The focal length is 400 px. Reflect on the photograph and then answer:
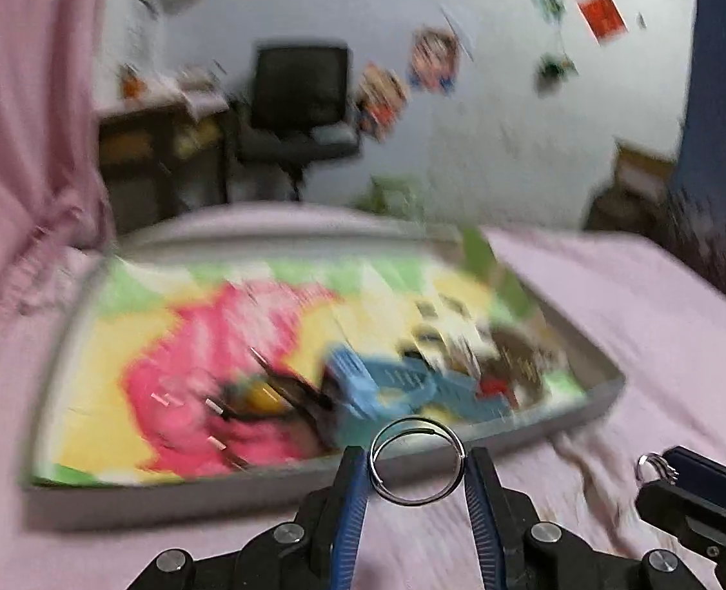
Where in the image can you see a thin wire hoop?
(418, 460)

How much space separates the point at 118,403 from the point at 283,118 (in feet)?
5.699

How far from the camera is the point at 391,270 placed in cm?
38.0

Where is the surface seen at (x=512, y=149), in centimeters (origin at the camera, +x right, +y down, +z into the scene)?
(85.9, -90.5, 216.9)

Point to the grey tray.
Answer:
(320,483)

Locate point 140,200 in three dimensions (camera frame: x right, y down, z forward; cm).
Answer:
(-61.4, -27.7, 95.0)

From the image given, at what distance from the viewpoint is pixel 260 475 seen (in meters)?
0.138

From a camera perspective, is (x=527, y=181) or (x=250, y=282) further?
(x=527, y=181)

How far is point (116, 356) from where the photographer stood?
0.738 feet

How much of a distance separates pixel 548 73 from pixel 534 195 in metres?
0.822

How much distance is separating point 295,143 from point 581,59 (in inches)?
73.02

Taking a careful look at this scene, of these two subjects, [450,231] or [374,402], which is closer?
[374,402]

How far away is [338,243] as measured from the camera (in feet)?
1.257

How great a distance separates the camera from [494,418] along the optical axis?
0.205m

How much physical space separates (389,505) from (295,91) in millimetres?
1838

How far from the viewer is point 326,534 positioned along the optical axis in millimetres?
73

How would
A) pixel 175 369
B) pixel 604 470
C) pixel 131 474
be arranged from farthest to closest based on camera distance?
pixel 175 369 > pixel 604 470 > pixel 131 474

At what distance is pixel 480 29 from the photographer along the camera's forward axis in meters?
1.786

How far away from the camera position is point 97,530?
0.402ft
